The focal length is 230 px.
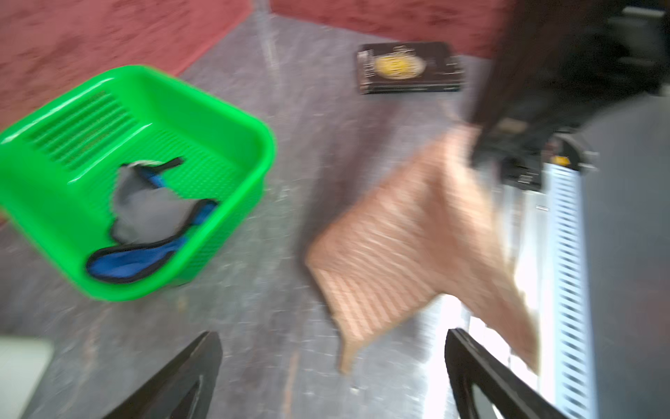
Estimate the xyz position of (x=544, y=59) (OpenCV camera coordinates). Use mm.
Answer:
(94, -62, 104)

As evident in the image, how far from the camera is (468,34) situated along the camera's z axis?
553mm

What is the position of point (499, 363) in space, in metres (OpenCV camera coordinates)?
(0.052, 0.045, 0.073)

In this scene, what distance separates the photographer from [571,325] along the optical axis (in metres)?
0.29

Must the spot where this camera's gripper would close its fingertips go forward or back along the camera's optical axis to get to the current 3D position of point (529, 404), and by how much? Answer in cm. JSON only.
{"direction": "back", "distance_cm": 3.7}

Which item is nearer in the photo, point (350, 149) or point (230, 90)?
point (350, 149)

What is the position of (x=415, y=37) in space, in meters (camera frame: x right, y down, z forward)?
(0.212, -0.409, 0.604)

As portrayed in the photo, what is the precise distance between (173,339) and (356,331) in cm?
22.8

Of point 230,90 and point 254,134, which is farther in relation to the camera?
point 230,90

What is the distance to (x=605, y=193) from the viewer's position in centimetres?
38.0

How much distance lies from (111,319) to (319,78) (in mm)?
538

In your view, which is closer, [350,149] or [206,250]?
[206,250]

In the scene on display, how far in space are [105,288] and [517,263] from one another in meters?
0.49

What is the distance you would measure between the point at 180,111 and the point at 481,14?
659mm

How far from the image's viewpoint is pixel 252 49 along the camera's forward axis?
59.9cm

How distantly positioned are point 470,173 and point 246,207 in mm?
299

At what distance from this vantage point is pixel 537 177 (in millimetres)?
386

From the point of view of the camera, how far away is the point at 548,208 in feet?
1.21

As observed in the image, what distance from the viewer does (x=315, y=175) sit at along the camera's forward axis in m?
0.41

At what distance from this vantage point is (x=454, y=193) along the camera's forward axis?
5.73 inches

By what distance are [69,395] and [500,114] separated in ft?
1.58

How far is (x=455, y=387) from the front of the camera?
0.09m

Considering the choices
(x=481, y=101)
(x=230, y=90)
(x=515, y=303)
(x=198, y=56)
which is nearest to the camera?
(x=481, y=101)

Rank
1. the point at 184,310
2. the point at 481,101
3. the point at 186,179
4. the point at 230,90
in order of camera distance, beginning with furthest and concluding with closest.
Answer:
the point at 230,90
the point at 186,179
the point at 184,310
the point at 481,101

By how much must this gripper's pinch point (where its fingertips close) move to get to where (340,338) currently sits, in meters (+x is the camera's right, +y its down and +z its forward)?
(0.008, 0.100, 0.194)

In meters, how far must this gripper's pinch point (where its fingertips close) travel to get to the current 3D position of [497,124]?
0.13

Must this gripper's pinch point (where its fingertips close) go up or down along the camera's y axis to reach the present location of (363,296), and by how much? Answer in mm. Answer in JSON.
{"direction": "down", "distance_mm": 43}
